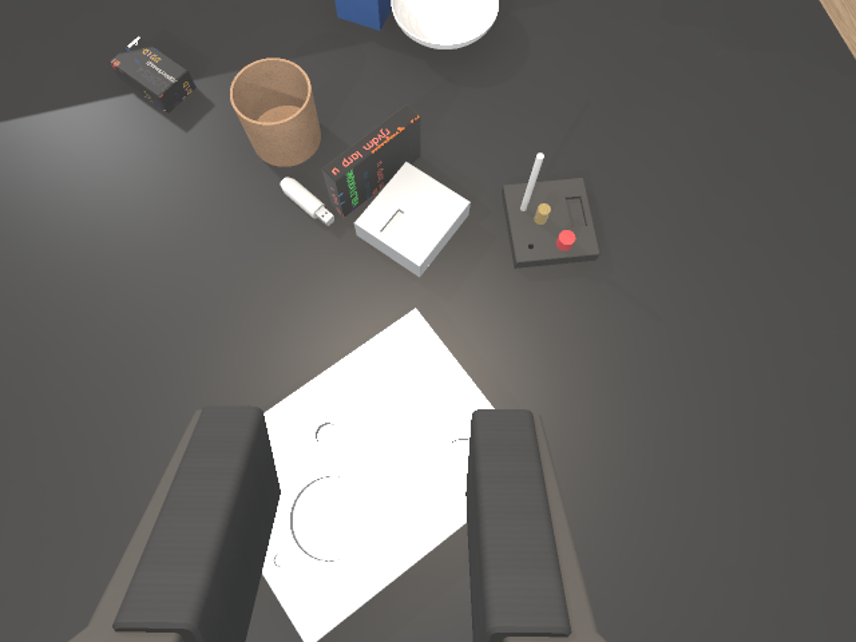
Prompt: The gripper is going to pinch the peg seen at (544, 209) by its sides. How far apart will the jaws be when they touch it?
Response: 0.9 cm

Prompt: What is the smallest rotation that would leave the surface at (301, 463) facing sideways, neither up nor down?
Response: 90 degrees

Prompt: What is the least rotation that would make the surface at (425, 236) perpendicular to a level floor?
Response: 90 degrees

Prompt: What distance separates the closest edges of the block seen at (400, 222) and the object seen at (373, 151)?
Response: 0.5 cm

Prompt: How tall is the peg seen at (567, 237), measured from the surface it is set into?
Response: 1.0 cm

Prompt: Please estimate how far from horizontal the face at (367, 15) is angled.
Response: 90 degrees

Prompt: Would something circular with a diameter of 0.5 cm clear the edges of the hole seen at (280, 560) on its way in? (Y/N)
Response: Y

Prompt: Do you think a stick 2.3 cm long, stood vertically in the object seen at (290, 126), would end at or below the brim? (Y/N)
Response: Y

